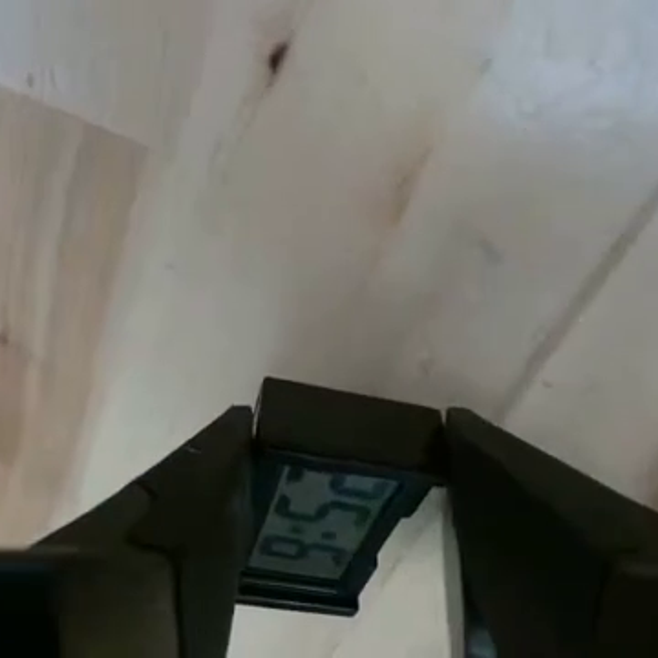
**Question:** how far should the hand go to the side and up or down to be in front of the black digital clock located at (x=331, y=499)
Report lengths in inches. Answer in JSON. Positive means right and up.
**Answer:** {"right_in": -0.1, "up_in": -0.4}

